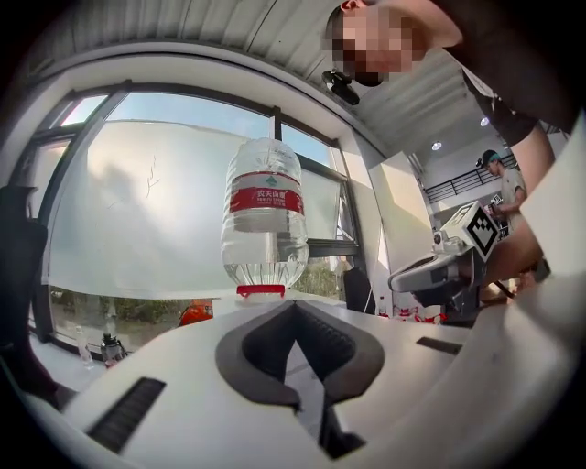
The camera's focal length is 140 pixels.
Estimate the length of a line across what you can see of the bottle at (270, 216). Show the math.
True size ≈ 19.8 cm
Edges: (223, 216), (304, 216)
Size in the image = 304 - 223 = 81 px
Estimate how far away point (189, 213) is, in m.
0.69
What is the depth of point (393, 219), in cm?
107.5
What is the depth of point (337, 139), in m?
1.64
